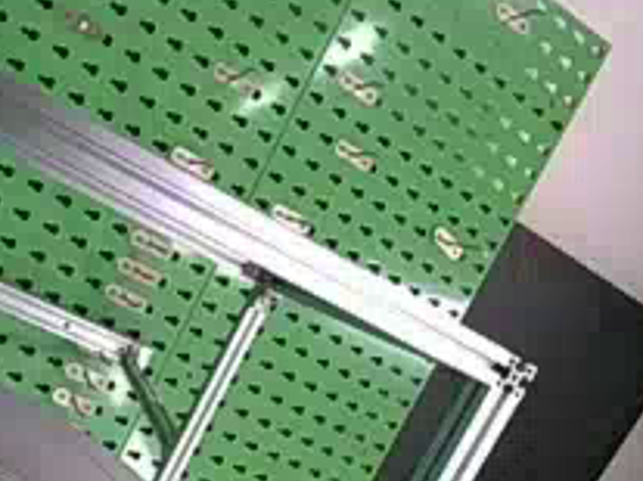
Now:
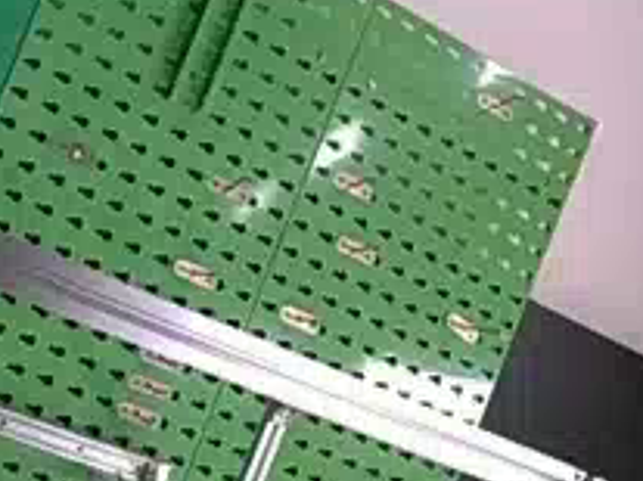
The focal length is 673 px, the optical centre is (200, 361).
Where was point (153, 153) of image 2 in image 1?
[161, 33]
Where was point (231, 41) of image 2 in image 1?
out of view
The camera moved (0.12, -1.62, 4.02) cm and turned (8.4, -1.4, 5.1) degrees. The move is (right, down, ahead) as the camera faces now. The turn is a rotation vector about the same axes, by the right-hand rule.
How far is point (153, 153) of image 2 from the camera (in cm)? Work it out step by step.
Match in image 1: (161, 33)
Lens distortion: small
Corrected for the turn = (161, 33) rotated by (-8.4, 1.4, -5.1) degrees = (156, 152)
Parallax in x = 156 - 153 = 3 px, too small to triangulate
Depth ≈ 108.0 cm
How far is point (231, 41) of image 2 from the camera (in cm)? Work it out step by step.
Match in image 1: out of view, so can't triangulate
Depth ≈ 106.8 cm
